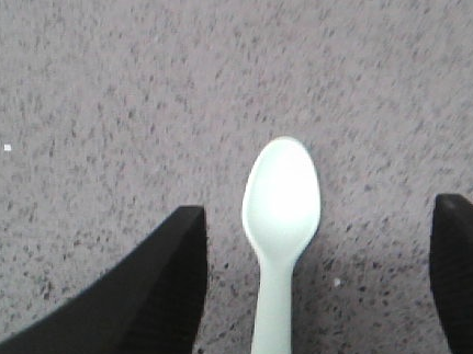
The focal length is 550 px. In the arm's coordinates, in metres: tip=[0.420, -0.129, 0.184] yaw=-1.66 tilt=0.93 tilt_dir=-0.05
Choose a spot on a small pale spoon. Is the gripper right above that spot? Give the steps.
Small pale spoon: pixel (281, 196)
Going straight down, the gripper lands at: (321, 330)
Gap right in the picture ≈ -0.018 m
Gap up in the picture ≈ 0.054 m
Picture right, in the arm's axes = (cos(yaw), sin(yaw)) = (cos(-1.66), sin(-1.66)) = (-0.089, -0.996)
Picture up, in the arm's axes = (-sin(yaw), cos(yaw)) = (0.996, -0.089)
Move = gap right · picture right + gap up · picture up = -0.018 · (-0.089, -0.996) + 0.054 · (0.996, -0.089) = (0.055, 0.013) m
Target = tip + move = (0.420, -0.129) + (0.055, 0.013) = (0.475, -0.116) m
Length of the move = √(0.055² + 0.013²) = 0.057 m
Lined up (within 0.02 m)? 0.057 ≥ 0.02, so no
